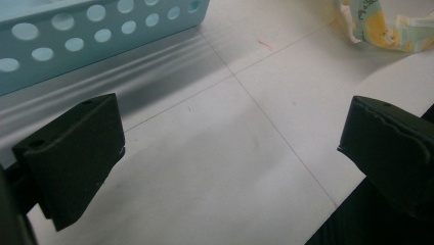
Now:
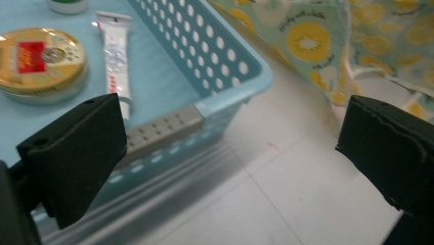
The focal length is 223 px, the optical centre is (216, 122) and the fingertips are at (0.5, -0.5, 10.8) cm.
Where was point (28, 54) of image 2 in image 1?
out of view
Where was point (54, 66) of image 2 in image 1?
out of view
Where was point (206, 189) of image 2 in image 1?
[175, 86]
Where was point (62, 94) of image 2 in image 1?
out of view
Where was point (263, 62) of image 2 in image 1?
out of view
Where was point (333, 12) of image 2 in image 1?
out of view
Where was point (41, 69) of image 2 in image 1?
out of view
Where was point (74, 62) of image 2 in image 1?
out of view
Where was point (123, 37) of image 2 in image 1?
out of view
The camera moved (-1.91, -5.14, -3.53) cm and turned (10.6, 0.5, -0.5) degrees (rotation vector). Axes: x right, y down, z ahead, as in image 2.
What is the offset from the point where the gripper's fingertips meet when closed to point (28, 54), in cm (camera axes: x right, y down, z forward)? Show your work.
In image 1: out of view, so can't triangulate
Estimated depth ≈ 17.8 cm
Right of the camera ≈ -15.3 cm
Down from the camera ≈ -5.5 cm
From the fingertips = (right, down, depth) - fingertips = (-15.3, -5.5, 17.8) - (0.5, -0.5, 10.8) = (-15.8, -5.0, 7.0) cm
If I closed now, would that point be between the fingertips? no
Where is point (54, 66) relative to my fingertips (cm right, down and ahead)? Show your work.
In image 1: out of view, so can't triangulate
Estimated depth ≈ 17.9 cm
Right of the camera ≈ -13.2 cm
Down from the camera ≈ -4.5 cm
From the fingertips = (right, down, depth) - fingertips = (-13.2, -4.5, 17.9) - (0.5, -0.5, 10.8) = (-13.7, -4.0, 7.1) cm
If I closed now, would that point be between the fingertips? no
